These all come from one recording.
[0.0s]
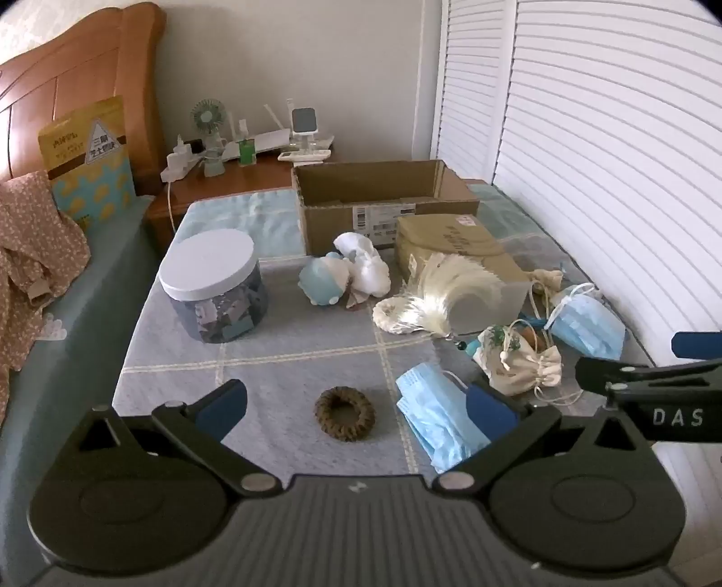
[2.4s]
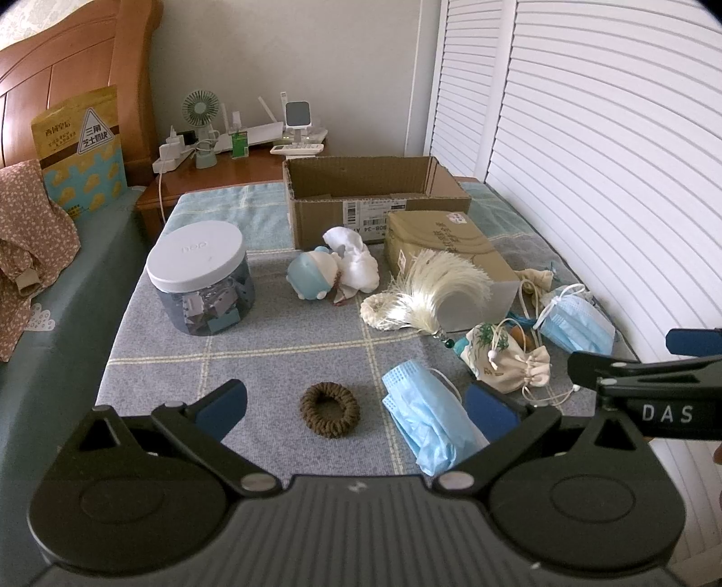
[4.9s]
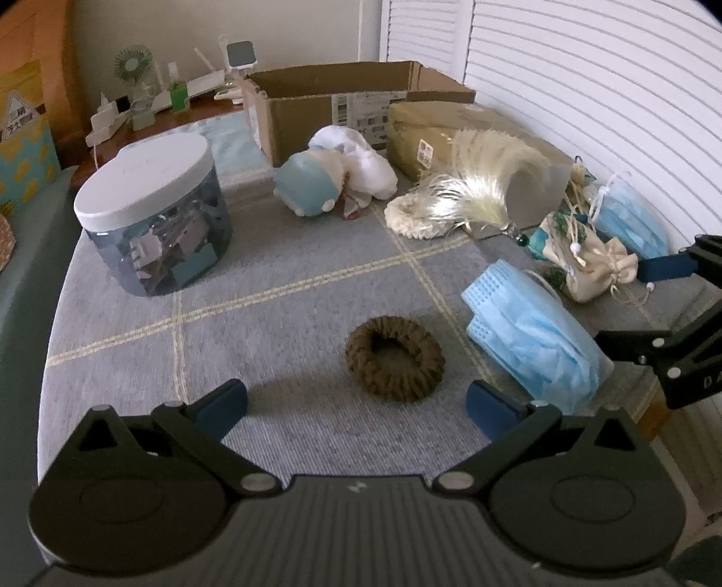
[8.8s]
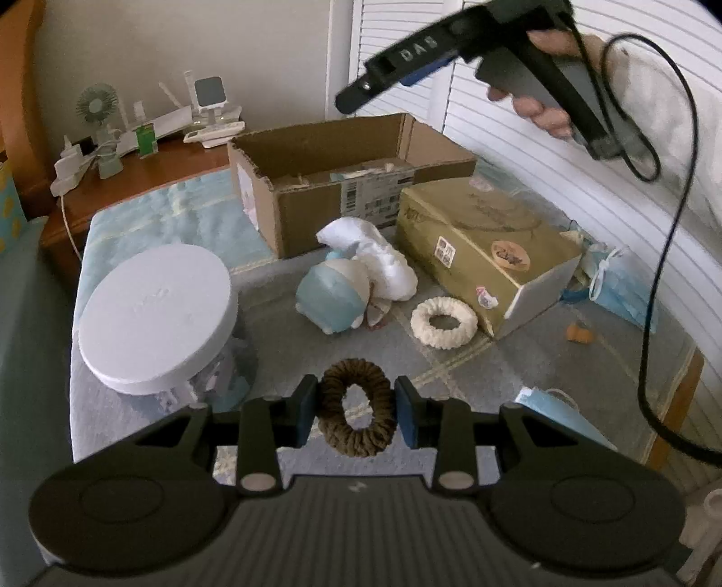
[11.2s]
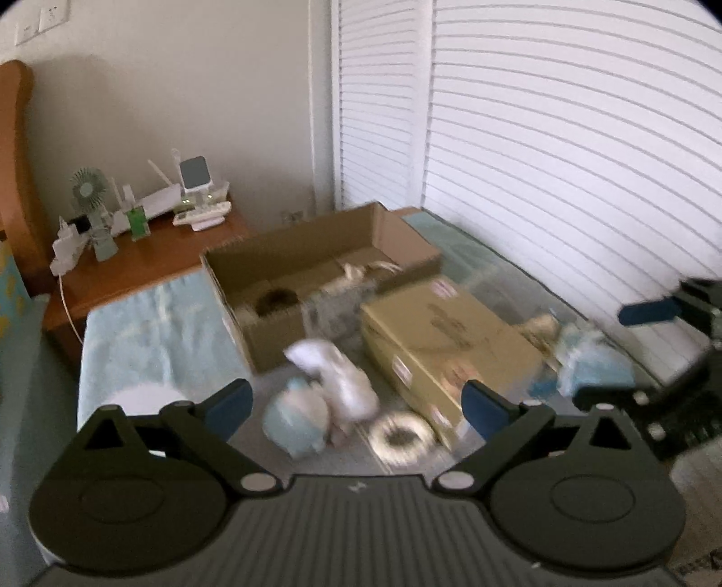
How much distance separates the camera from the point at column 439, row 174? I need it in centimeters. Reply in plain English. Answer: It's roughly 54.3 centimetres from the lens.
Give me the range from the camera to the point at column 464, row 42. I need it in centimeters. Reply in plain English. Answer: Roughly 37.2 centimetres from the viewpoint.
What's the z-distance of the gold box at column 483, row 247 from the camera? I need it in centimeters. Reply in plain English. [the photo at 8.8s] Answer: Estimated at 21.6 centimetres.
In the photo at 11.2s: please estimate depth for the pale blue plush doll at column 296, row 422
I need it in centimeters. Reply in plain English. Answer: 21.9 centimetres.
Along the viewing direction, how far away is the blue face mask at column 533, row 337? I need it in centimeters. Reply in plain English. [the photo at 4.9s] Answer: 14.1 centimetres or so.
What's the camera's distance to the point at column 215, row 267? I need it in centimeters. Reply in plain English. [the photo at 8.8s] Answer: That's 17.6 centimetres.
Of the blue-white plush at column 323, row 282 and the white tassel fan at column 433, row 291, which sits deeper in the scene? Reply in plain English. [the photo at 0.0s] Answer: The blue-white plush is further away.
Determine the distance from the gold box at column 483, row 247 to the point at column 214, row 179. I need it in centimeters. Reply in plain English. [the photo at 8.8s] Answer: roughly 33.5 centimetres
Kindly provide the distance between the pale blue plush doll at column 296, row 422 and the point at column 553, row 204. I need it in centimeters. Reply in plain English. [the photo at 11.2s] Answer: Looks like 38.9 centimetres.
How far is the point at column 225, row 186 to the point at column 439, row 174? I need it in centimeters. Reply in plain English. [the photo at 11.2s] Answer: I'd say 55.4 centimetres.
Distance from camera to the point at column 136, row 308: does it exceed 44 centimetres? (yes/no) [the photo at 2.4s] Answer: no
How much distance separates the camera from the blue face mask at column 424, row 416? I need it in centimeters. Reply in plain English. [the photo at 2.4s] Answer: 21.6 centimetres from the camera.
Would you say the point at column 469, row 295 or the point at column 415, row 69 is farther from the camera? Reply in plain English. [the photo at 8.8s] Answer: The point at column 469, row 295 lies farther out.
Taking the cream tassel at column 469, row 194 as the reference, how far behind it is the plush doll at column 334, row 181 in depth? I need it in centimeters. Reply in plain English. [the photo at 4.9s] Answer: Looks like 3.5 centimetres.
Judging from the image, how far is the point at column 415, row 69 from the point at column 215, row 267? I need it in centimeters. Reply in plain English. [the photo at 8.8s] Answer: The distance is about 15.6 centimetres.
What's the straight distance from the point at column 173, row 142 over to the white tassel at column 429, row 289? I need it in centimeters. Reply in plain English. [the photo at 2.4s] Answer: I get 84.3 centimetres.
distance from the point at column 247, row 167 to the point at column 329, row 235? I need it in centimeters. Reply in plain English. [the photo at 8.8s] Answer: About 9.6 centimetres.
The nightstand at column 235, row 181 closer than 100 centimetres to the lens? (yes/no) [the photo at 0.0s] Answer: yes
